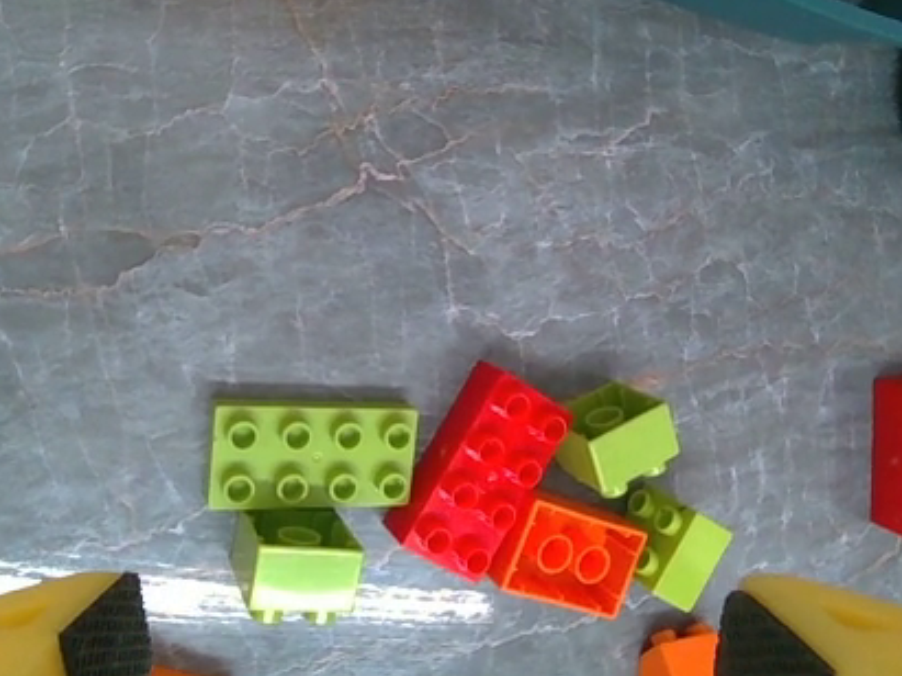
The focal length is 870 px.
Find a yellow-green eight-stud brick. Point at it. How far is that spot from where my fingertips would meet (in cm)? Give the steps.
Where the fingertips would meet: pixel (432, 613), depth ~ 9.4 cm
Yellow-green eight-stud brick: pixel (312, 455), depth ~ 26.1 cm
Forward = object depth - fingertip depth = 26.1 - 9.4 = 16.7 cm
Right of the fingertips ~ -3.4 cm
Down from the fingertips ~ 1.4 cm
Distance = sqrt(forward**2 + right**2 + down**2) = sqrt(16.7**2 + (-3.4)**2 + 1.4**2) = 17.1 cm
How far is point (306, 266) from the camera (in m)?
0.26
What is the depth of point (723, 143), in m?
0.31
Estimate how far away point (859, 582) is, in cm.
36.9
